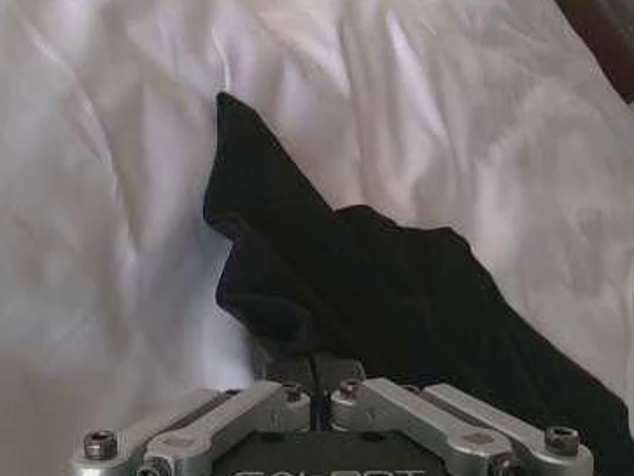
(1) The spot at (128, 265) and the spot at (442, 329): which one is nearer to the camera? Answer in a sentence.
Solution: Between the spot at (128, 265) and the spot at (442, 329), the one closer to the camera is the spot at (128, 265).
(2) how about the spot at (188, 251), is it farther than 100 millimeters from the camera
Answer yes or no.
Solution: yes
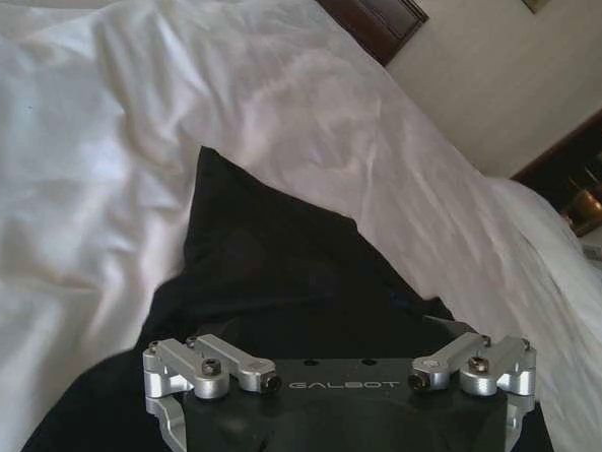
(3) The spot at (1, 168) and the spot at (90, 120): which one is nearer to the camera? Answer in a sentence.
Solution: Between the spot at (1, 168) and the spot at (90, 120), the one closer to the camera is the spot at (1, 168).
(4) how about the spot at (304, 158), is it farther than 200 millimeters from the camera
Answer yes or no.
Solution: yes
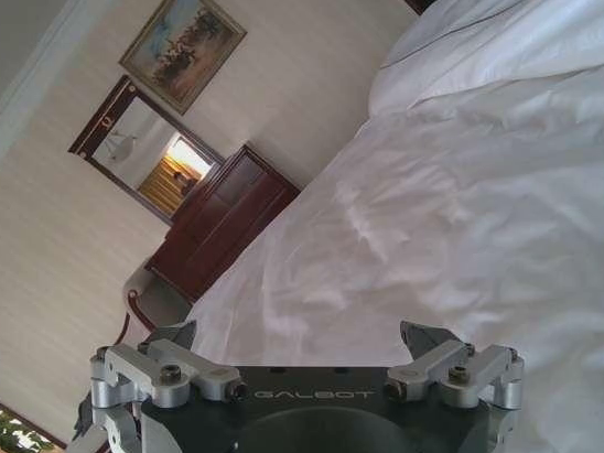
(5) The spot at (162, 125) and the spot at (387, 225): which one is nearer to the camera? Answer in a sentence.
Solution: Between the spot at (162, 125) and the spot at (387, 225), the one closer to the camera is the spot at (387, 225).
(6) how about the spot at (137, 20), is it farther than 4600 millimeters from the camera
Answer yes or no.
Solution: no
